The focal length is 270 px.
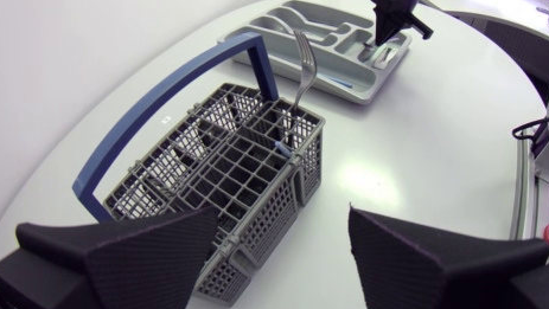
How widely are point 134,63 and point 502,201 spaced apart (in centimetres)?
87.6

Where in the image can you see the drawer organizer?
(332,79)

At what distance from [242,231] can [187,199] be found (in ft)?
0.208

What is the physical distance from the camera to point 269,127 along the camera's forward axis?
287 millimetres

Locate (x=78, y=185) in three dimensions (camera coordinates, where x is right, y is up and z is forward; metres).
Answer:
(-0.135, -0.022, 0.148)

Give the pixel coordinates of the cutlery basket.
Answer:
[274, 205]

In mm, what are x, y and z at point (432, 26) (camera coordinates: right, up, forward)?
(449, 369, 614)

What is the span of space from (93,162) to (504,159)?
53.9cm

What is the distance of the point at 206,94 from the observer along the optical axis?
52.6cm

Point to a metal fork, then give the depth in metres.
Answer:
[305,56], 0.258 metres

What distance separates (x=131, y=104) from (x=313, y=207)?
470mm

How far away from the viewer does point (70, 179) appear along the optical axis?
1.440 feet

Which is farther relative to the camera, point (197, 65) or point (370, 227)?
point (197, 65)

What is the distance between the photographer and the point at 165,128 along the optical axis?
481mm

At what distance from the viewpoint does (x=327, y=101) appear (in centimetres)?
46.4

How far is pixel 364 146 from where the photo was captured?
0.393 meters

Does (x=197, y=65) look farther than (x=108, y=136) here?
Yes

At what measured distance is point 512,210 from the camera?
27.7 cm

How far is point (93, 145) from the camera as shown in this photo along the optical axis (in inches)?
19.25

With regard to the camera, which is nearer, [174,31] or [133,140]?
[133,140]
